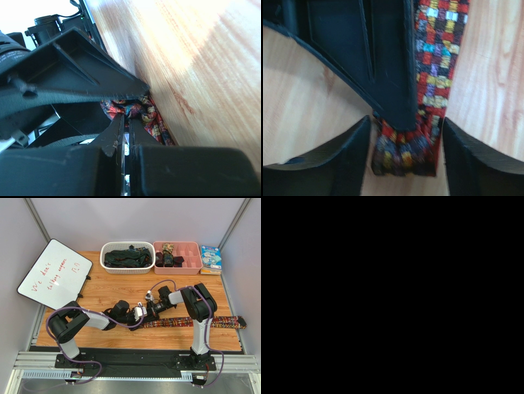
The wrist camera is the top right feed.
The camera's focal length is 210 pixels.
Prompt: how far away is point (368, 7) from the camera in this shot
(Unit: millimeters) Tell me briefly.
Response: The depth of point (368, 7) is 107 mm.

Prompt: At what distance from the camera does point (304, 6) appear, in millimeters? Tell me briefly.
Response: In this image, the depth of point (304, 6) is roughly 112 mm.

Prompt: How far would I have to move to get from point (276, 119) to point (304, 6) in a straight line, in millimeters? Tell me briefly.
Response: The Euclidean distance from point (276, 119) to point (304, 6) measures 87 mm.

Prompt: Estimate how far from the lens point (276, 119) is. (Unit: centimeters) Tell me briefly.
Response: The depth of point (276, 119) is 15.8 cm.

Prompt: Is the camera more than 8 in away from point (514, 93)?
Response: Nope.

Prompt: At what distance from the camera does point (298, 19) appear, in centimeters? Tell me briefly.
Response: From the viewpoint of this photo, point (298, 19) is 11.0 cm away.

